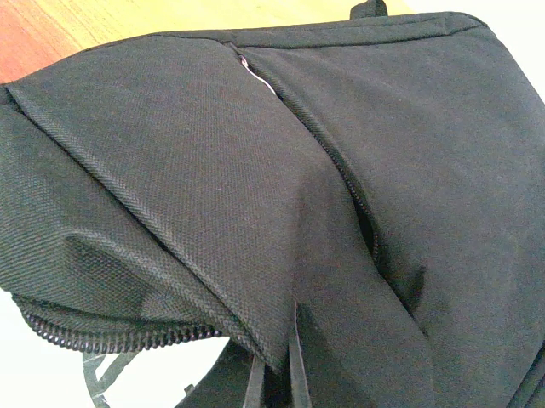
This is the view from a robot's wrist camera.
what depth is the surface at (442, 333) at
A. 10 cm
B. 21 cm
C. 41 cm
B
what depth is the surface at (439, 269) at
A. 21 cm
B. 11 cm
A
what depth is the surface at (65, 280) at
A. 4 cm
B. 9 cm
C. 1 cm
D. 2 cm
B
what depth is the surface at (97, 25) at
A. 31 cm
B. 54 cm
A
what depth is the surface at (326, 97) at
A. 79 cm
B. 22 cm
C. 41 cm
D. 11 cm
B
